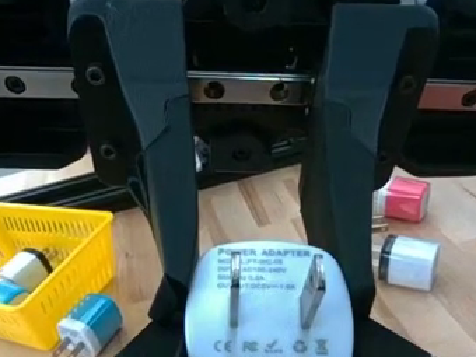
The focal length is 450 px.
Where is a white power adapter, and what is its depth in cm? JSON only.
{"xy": [269, 318], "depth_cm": 7.9}
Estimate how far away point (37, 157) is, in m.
0.155
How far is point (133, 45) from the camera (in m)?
0.110
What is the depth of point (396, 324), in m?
0.291
